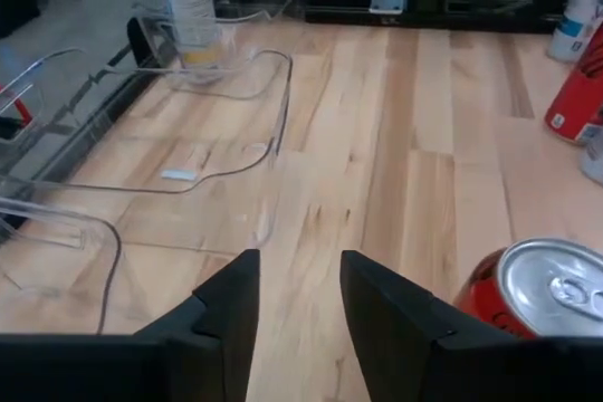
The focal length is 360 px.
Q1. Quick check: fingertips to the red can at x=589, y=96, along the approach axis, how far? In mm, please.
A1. roughly 253 mm

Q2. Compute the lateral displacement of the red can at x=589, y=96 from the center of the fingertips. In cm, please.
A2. 28.9 cm right

